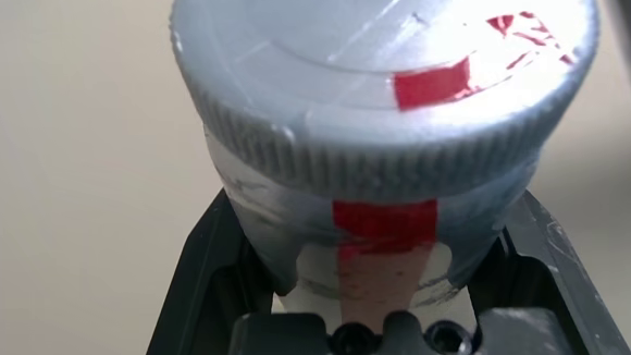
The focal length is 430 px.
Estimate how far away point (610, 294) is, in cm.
26.5
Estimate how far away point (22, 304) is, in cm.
23.7
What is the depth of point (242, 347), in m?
0.061
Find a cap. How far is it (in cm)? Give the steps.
Location: (382, 44)
Opposite edges: (174, 45), (595, 45)
Apparent span = 595 - 174 = 421 px
Real span: about 5.6 cm
Distance from the camera = focal length * real span / apparent span = 430 * 5.6 / 421 = 5.7 cm
